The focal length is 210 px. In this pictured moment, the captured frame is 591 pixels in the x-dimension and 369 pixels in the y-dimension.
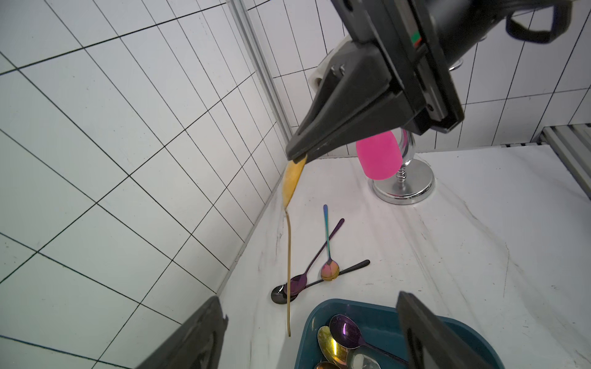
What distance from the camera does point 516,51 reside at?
1.423 feet

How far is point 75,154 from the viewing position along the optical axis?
0.30 m

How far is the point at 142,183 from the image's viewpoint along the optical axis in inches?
14.52

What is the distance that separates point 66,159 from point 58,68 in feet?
0.38

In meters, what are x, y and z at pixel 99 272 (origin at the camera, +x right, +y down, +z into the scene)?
(-0.314, 0.125, 0.315)

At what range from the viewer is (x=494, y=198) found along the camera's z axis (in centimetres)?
42.8

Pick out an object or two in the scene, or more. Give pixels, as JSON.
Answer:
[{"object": "gold spoon", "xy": [289, 242]}]

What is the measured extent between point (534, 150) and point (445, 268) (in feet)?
1.21

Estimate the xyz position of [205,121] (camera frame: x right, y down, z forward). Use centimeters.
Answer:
(-23.5, -14.0, 48.5)

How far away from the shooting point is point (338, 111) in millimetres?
113

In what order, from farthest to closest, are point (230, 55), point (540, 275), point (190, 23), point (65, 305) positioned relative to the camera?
1. point (230, 55)
2. point (190, 23)
3. point (540, 275)
4. point (65, 305)

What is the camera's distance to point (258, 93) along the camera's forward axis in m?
0.65

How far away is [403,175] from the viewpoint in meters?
0.50

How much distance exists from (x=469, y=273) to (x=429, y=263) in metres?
0.06

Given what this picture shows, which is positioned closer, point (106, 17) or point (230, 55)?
point (106, 17)

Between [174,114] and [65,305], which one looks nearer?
[65,305]

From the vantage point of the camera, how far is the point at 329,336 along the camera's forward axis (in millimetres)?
319

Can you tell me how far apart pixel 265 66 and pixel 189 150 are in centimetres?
33.2
